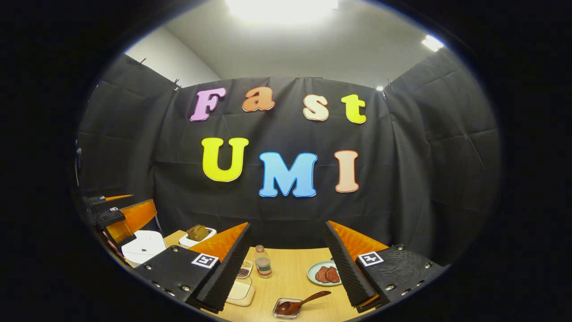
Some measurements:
- the bottle @ (262, 262) or the point at (204, 128) nearer to camera
- The bottle @ (262, 262)
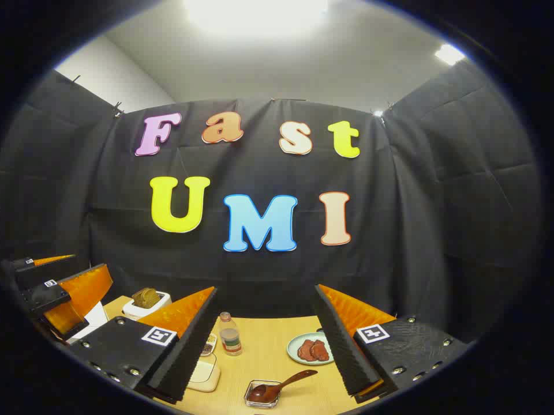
- the point at (134, 152) or the bottle @ (229, 334) nearer to camera
- The bottle @ (229, 334)
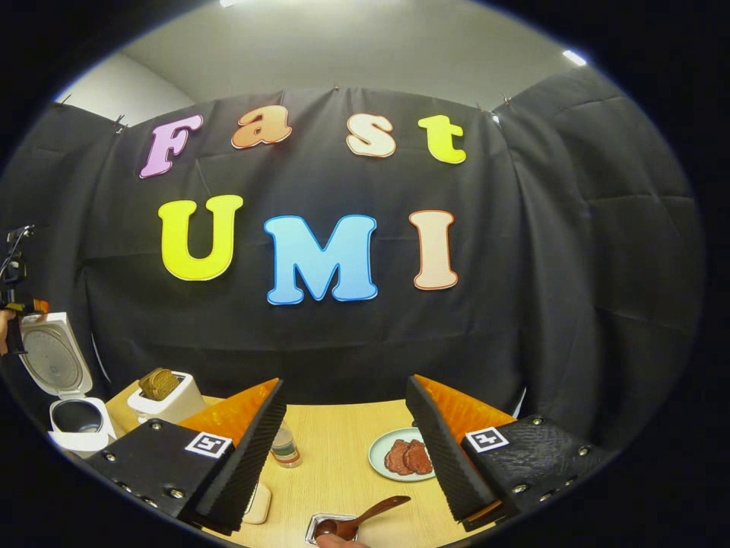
- the point at (523, 371) or the white toaster @ (176, 407) nearer to camera
- The white toaster @ (176, 407)
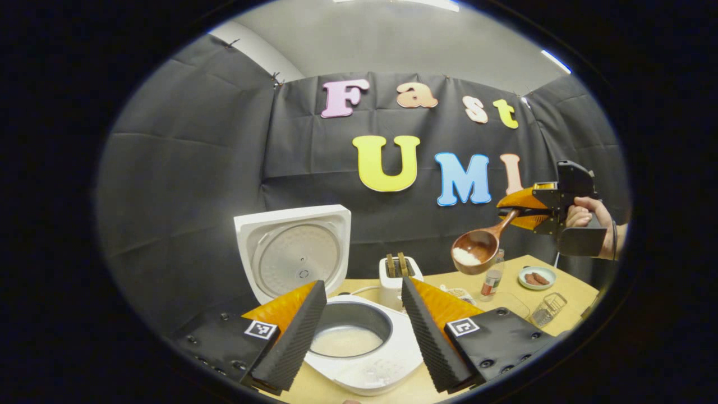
- the point at (313, 257) or the point at (251, 120) nearer to camera
- The point at (313, 257)
